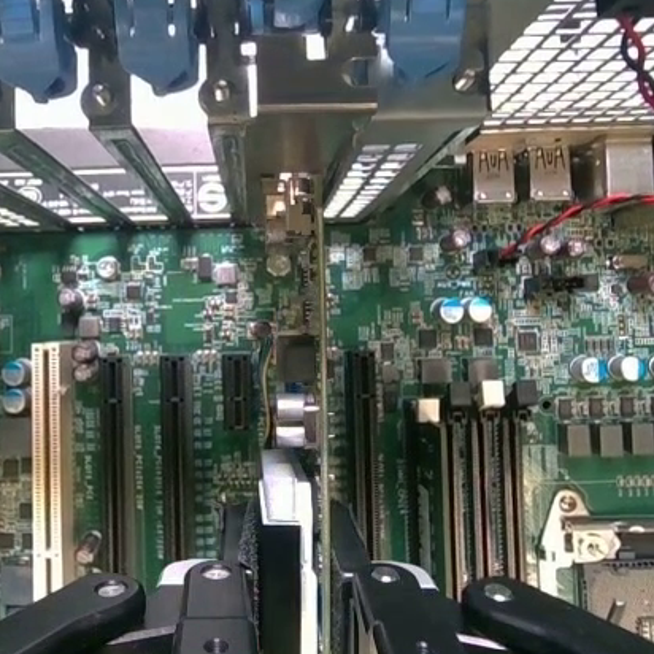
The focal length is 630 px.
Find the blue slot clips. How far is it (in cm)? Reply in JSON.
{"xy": [151, 19], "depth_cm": 9.1}
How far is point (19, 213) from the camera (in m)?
0.187
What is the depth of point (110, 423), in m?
0.212
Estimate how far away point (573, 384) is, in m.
0.208
